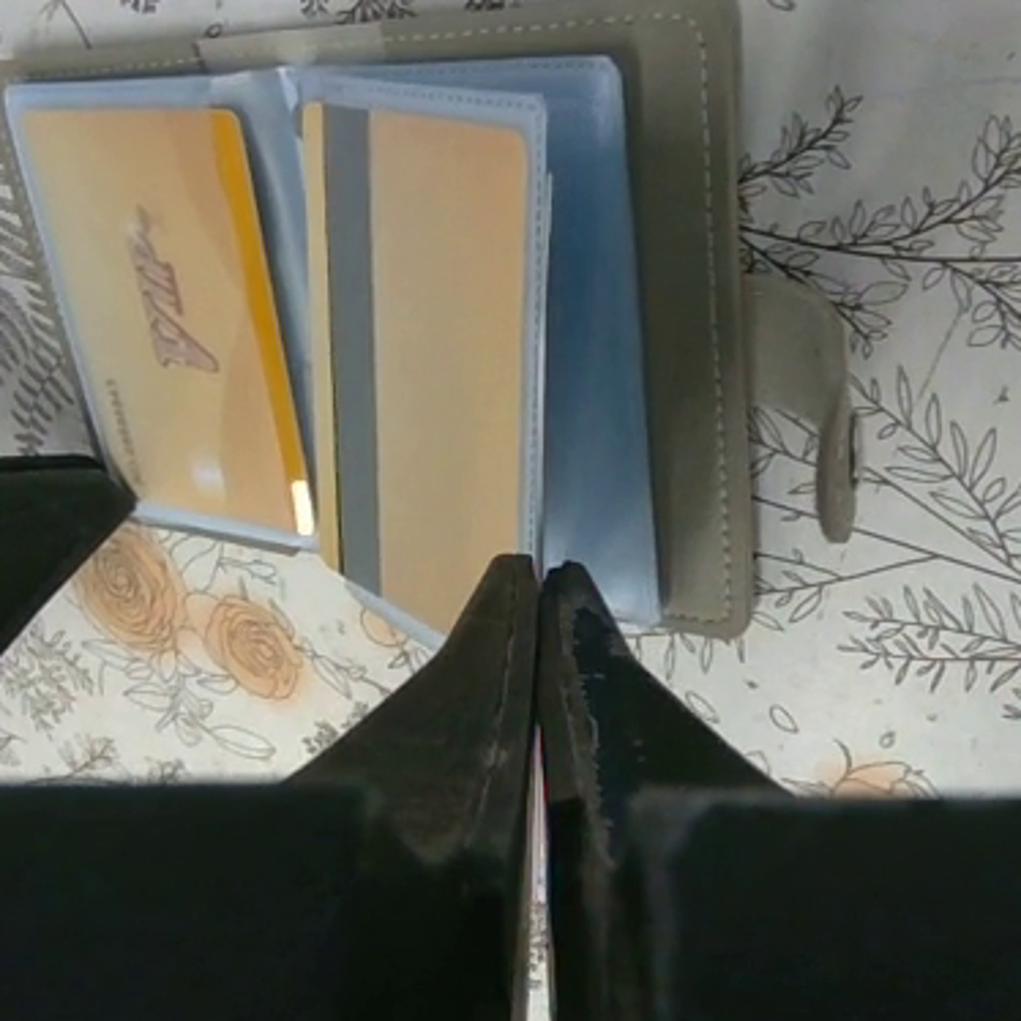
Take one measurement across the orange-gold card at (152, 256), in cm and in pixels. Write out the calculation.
Actual size ≈ 8.6 cm
Edges: (124, 109), (204, 525)
Size in pixels = √((204 − 124)² + (525 − 109)²) = 424 px
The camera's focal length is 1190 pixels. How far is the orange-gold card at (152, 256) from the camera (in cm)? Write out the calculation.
Distance = focal length × actual size ÷ size in pixels = 1190 × 8.6 ÷ 424 = 24.1 cm
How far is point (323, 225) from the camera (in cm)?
19.5
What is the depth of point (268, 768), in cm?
28.7
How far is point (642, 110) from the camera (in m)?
0.179
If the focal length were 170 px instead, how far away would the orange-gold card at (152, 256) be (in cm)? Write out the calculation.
Distance = focal length × actual size ÷ size in pixels = 170 × 8.6 ÷ 424 = 3.4 cm
